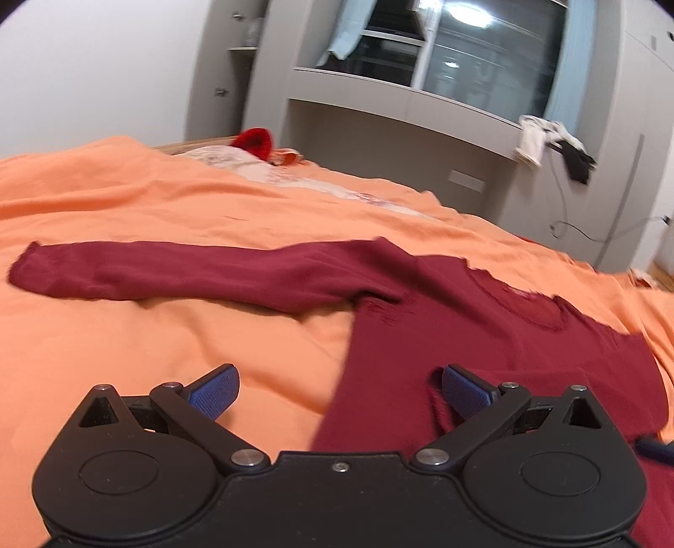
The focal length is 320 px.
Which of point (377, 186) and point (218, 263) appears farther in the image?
point (377, 186)

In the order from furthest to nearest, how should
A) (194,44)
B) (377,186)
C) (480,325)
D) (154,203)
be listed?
(194,44) > (377,186) > (154,203) > (480,325)

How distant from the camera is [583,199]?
137.3 centimetres

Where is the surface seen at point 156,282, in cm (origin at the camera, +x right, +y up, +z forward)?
(-15.5, 0.8, 22.9)

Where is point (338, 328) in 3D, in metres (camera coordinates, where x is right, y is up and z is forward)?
(-0.004, -0.033, 0.280)

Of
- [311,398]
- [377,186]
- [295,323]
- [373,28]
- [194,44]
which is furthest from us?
[373,28]

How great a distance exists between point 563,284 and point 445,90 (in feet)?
7.262

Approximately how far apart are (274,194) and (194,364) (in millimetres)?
380

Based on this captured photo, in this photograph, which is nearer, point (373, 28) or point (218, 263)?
point (218, 263)

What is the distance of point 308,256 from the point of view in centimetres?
33.7

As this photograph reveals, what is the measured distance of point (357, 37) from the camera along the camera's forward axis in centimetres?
157.0

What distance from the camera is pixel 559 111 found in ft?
4.951

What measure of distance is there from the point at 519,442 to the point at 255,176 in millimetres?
878

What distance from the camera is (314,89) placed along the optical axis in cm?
154.2

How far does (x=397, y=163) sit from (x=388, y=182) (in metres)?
1.078

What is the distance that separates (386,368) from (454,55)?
2.649m

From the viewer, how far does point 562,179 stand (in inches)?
53.99

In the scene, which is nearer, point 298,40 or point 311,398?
point 311,398

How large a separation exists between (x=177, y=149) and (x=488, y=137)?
149.0cm

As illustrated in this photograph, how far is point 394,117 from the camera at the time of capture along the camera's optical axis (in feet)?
4.995

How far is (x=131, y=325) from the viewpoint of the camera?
193mm

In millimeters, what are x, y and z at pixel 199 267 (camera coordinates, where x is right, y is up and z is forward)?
(-131, 21, 266)

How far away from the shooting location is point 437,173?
2.074 meters
